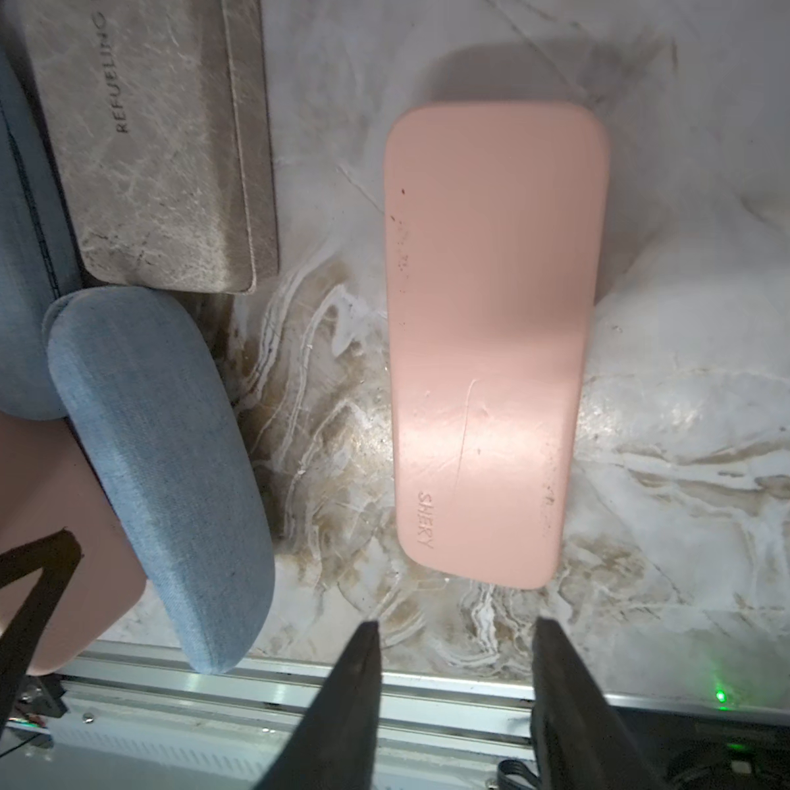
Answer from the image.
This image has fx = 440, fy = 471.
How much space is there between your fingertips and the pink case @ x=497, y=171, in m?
0.117
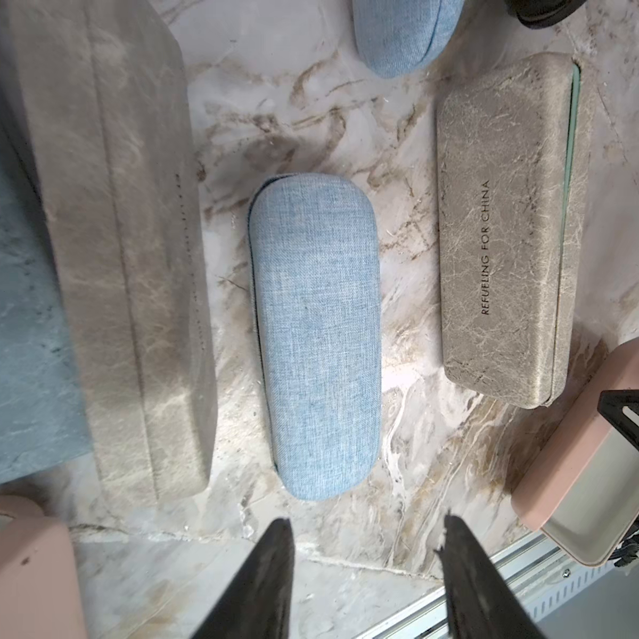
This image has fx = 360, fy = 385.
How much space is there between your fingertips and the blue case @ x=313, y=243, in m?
0.108
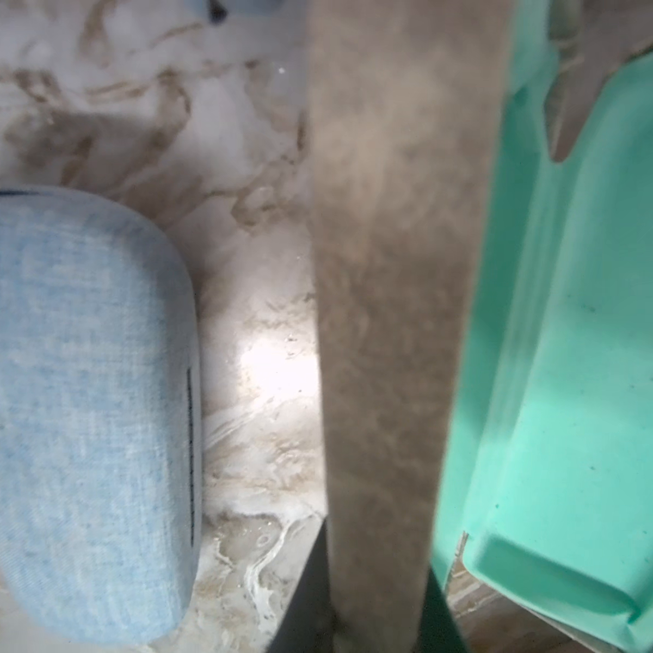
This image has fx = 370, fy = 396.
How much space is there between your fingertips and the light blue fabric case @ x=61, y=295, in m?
0.092
